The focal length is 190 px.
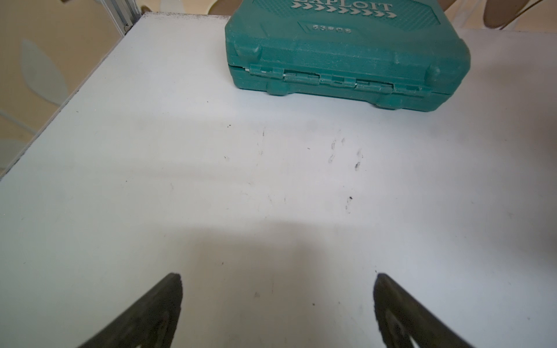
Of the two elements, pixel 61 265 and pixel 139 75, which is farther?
pixel 139 75

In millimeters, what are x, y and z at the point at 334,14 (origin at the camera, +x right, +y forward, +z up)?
(61, 212, 163)

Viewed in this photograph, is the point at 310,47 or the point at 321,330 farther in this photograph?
the point at 310,47

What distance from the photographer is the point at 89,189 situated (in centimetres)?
16.4

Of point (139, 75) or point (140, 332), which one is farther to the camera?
point (139, 75)

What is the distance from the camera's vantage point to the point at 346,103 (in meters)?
0.220

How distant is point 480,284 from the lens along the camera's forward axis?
5.21 inches

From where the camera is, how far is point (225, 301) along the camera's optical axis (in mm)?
126

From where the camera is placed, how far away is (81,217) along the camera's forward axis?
152 millimetres

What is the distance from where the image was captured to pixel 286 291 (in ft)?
0.425

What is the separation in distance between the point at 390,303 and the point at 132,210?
18.1cm

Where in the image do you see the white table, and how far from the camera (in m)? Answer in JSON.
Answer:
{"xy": [180, 180], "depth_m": 0.169}

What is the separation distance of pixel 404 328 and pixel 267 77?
0.208m

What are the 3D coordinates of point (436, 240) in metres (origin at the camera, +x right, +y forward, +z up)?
(0.120, 0.146, -0.047)

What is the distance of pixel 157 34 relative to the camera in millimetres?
296

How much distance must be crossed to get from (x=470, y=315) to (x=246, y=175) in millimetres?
180

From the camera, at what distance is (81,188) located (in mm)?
165

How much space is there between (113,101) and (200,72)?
0.333 feet
